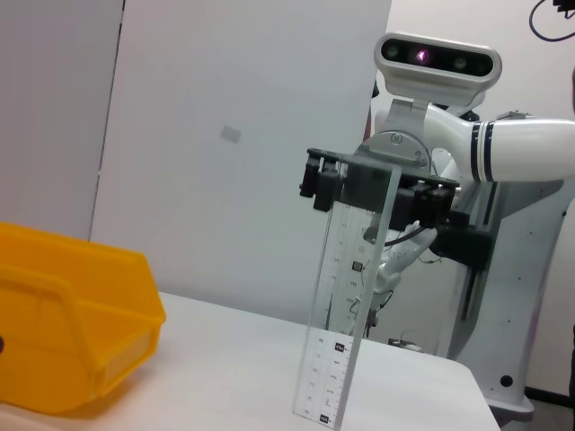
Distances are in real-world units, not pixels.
distance between pixel (558, 313) and pixel (549, 191): 102 centimetres.
pixel (134, 299) range from camera: 56 centimetres.
line length pixel (134, 299) to pixel (539, 347): 259 centimetres.
real distance pixel (243, 338) to pixel (136, 32): 50 centimetres.
camera depth of pixel (136, 32): 86 centimetres.
pixel (558, 313) range from camera: 265 centimetres.
pixel (539, 347) camera distance: 268 centimetres.
